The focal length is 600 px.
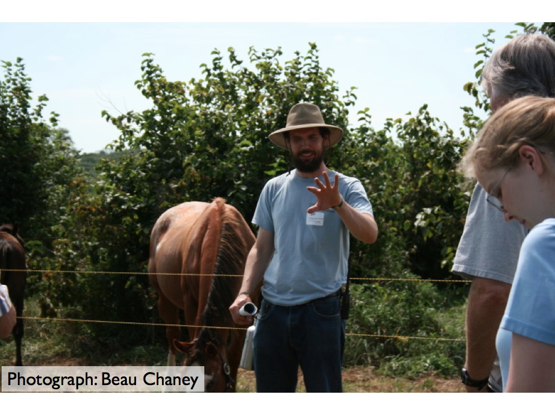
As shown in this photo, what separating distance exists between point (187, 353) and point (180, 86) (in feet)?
13.9

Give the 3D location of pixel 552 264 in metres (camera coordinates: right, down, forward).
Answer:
(0.47, 0.10, 1.02)

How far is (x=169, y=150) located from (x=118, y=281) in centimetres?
166

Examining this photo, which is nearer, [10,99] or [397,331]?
[397,331]

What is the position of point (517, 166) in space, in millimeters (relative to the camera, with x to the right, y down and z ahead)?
(468, -82, 1170)

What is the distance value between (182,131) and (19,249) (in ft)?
7.53

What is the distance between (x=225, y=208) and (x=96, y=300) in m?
2.74

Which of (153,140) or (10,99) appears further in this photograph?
(10,99)

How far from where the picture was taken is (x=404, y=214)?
8.23m

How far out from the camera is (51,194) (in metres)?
10.3

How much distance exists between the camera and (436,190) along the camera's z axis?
8898 millimetres

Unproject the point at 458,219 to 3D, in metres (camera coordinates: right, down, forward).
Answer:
(1.76, 0.11, 5.84)

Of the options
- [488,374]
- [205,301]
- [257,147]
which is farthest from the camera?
[257,147]

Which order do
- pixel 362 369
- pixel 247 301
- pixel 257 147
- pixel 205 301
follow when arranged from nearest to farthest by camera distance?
pixel 247 301, pixel 205 301, pixel 362 369, pixel 257 147

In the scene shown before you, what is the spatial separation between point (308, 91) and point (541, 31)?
2.73 m

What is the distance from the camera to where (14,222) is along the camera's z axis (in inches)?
381

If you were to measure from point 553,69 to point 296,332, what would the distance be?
5.51 feet

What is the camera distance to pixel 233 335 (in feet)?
14.5

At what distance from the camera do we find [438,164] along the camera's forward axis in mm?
5949

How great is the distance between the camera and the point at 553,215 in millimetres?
1152

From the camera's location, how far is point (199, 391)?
3.83 meters

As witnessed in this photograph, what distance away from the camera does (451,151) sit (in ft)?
19.3

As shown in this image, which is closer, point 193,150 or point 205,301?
point 205,301
